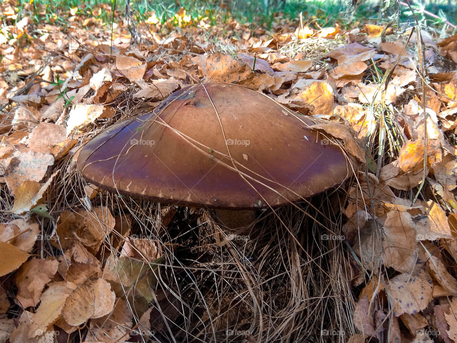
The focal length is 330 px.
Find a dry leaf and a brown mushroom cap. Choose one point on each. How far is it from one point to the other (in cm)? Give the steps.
Dry leaf: pixel (399, 241), depth ≈ 19.7 cm
Brown mushroom cap: pixel (214, 153), depth ≈ 16.3 cm
Offset in the image plane ≈ 12.0 cm
Depth offset = 19.7 − 16.3 = 3.4 cm
Total distance = √(offset in the image plane² + depth offset²) = √(12.0² + 3.4²) = 12.5 cm
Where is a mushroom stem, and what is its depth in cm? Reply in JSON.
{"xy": [235, 217], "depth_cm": 22.5}
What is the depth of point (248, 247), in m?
0.227
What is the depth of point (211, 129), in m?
0.170
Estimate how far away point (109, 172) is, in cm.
16.6
